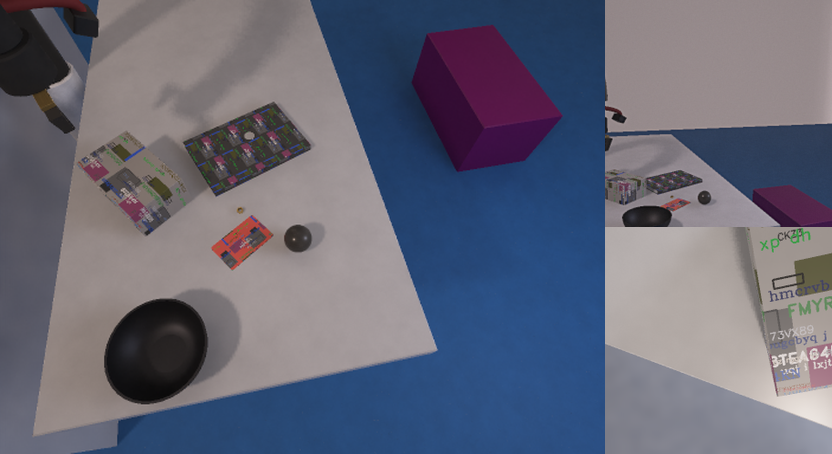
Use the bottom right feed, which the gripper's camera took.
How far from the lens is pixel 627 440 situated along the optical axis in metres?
0.49

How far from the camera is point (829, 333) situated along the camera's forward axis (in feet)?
0.58

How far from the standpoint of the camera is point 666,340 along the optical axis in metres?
0.25

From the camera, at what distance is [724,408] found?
65.5 cm

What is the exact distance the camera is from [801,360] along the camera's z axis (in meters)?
0.18
